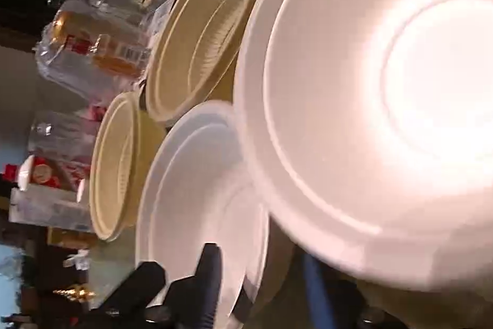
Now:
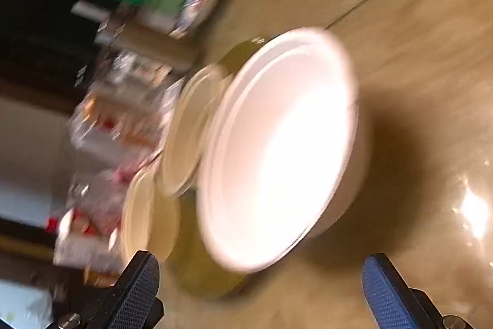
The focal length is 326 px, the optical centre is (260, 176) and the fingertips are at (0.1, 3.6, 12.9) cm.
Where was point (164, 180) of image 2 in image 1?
[150, 107]
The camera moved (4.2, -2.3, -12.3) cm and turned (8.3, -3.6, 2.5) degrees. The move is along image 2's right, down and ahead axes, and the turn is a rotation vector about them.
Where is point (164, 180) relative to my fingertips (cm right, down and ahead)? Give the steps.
In image 1: (150, 107)
Lens distortion: too large to triangulate
Depth by eye ≈ 36.8 cm
Right of the camera ≈ -11.1 cm
Down from the camera ≈ 0.5 cm
Offset = (right, down, depth) - fingertips = (-11.1, 0.5, 36.8) - (0.1, 3.6, 12.9) = (-11.2, -3.1, 23.9) cm
Between the fingers? no
